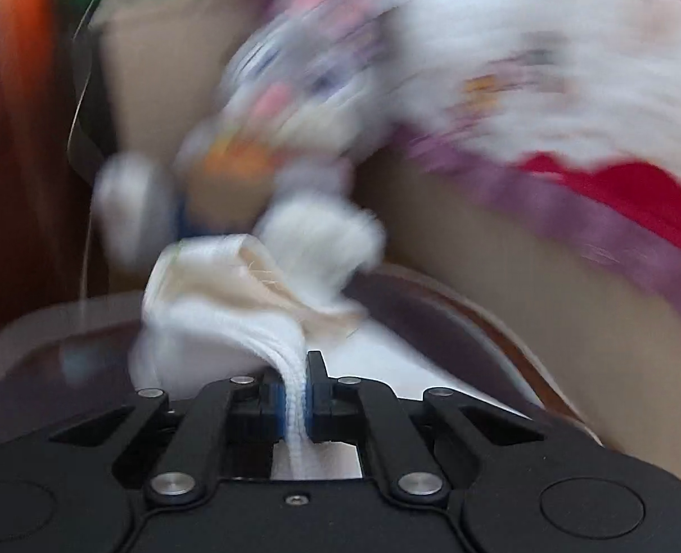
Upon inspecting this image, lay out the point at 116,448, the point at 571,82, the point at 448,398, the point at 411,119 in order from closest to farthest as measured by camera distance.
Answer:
the point at 116,448 → the point at 448,398 → the point at 571,82 → the point at 411,119

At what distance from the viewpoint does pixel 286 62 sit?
1.304ft

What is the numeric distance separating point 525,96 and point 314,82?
0.216 m

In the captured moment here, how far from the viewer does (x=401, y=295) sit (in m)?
0.290

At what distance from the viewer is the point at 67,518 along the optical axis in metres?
0.040

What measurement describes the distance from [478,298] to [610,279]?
6.84 inches

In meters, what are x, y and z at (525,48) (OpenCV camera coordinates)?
(0.164, -0.192, 0.297)

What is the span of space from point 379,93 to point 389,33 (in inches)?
2.95

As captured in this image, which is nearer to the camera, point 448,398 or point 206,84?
point 448,398

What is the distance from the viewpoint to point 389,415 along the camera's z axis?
0.274 ft

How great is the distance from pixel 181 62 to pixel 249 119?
19.8cm

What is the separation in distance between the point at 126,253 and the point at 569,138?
44.2cm

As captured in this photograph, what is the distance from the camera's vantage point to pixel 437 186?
0.457 m

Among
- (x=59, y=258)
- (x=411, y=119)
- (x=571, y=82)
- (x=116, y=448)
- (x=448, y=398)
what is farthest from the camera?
(x=411, y=119)

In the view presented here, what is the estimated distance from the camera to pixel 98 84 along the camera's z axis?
0.447 metres

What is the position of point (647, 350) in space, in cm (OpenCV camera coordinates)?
(25.6, 6.1, 27.5)

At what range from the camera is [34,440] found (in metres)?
0.056

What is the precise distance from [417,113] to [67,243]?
0.402 m

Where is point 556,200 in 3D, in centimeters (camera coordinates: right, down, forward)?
(18.7, -6.4, 32.3)

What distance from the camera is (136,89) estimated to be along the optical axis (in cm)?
47.4

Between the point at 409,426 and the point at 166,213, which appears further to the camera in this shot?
the point at 166,213

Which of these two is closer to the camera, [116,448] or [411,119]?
[116,448]

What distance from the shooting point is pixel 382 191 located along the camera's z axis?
551 mm
